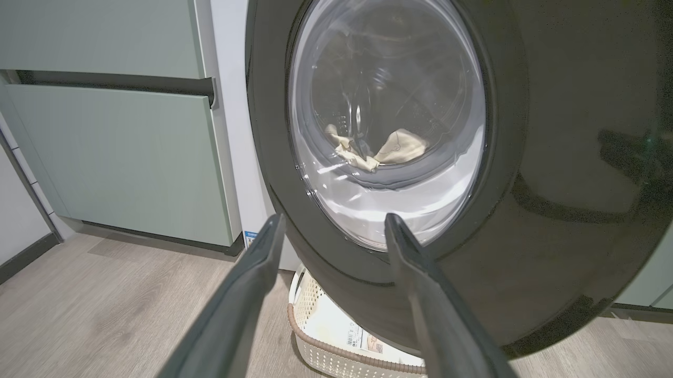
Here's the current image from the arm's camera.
Input: Camera-to-surface at 129,125 range?
A. 939 mm B. 1714 mm C. 514 mm
Output: C
Input: Camera-wise, the surface at 599,333 or the surface at 123,260, which is closer?
A. the surface at 599,333 B. the surface at 123,260
Output: A
Input: I need to know if the surface at 182,209 is closer than 400 mm to the camera.
A. Yes B. No
Output: B
Input: Is the surface at 193,177 more than 900 mm from where the picture was taken?
A. No B. Yes
Output: A
